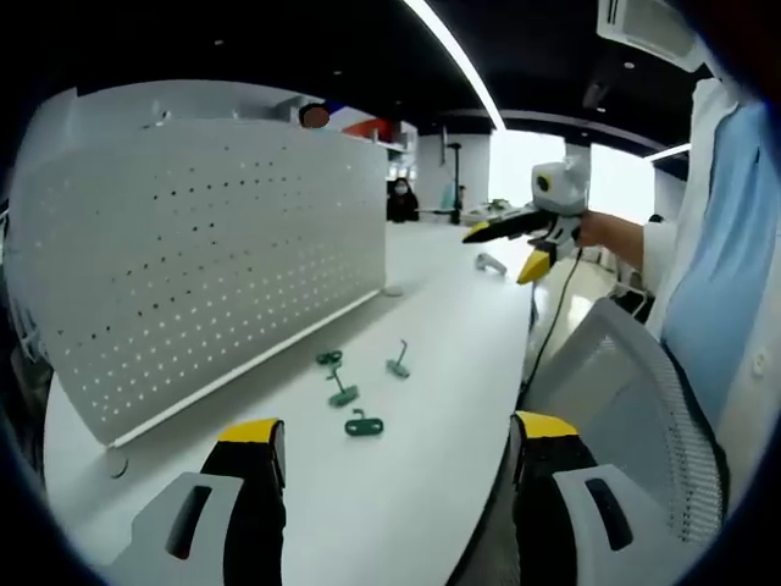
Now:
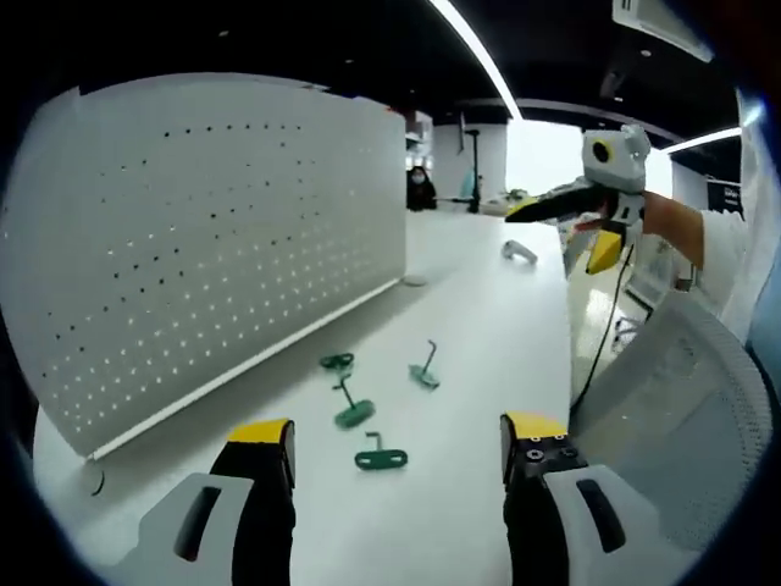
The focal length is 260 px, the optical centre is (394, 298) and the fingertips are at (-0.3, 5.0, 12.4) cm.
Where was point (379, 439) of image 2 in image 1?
[363, 415]
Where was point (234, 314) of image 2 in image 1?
[232, 326]
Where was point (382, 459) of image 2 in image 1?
[365, 426]
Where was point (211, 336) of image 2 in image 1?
[213, 344]
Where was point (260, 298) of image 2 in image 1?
[254, 312]
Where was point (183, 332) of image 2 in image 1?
[190, 341]
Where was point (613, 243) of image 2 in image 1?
[540, 260]
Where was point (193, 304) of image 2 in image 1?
[198, 318]
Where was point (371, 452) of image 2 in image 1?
[357, 420]
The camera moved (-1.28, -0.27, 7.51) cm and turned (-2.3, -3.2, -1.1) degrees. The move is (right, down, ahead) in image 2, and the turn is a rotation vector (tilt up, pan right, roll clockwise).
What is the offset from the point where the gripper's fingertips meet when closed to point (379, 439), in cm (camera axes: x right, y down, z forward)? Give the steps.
Same point in image 1: (363, 415)
Lens distortion: too large to triangulate
Estimated depth ≈ 22.1 cm
Right of the camera ≈ -1.4 cm
Down from the camera ≈ 13.4 cm
Offset = (right, down, depth) - fingertips = (-1.4, 13.4, 22.1) - (-0.3, 5.0, 12.4) = (-1.1, 8.4, 9.7) cm
Between the fingers? no
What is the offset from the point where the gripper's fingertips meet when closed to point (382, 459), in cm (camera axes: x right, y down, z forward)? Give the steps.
Same point in image 1: (365, 426)
Lens distortion: too large to triangulate
Estimated depth ≈ 18.5 cm
Right of the camera ≈ -1.0 cm
Down from the camera ≈ 13.3 cm
Offset = (right, down, depth) - fingertips = (-1.0, 13.3, 18.5) - (-0.3, 5.0, 12.4) = (-0.7, 8.3, 6.1) cm
Between the fingers? no
